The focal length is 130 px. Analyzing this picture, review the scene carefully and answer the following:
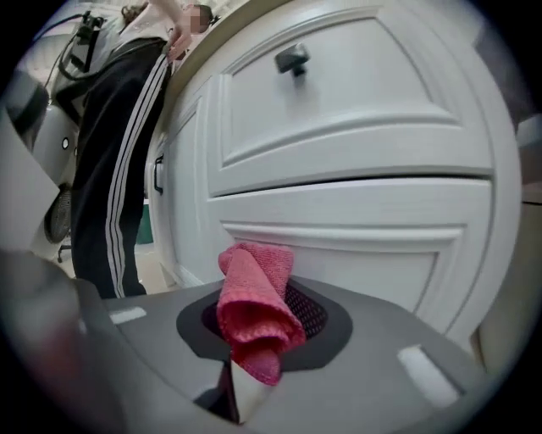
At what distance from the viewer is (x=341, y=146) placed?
0.273ft

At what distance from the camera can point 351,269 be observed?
0.093m

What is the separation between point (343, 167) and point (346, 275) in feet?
0.296

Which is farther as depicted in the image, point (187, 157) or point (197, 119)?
point (187, 157)

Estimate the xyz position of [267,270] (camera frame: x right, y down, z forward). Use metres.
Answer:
(-0.003, 0.041, 0.091)

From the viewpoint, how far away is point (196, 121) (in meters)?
0.190

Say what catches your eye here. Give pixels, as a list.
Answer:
- pink cloth [255,308]

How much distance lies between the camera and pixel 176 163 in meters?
0.258

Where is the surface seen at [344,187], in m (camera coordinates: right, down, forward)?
(0.055, -0.021, 0.087)

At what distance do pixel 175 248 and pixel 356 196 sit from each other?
16.83 inches

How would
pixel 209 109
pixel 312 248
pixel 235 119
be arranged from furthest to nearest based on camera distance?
1. pixel 209 109
2. pixel 235 119
3. pixel 312 248

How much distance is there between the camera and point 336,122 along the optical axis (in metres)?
0.081

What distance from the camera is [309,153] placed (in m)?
0.098

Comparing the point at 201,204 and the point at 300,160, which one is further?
the point at 201,204

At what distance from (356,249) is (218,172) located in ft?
0.586

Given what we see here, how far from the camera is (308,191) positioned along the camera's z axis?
0.103 metres

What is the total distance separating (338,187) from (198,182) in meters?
0.207

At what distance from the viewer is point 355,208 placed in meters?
0.085
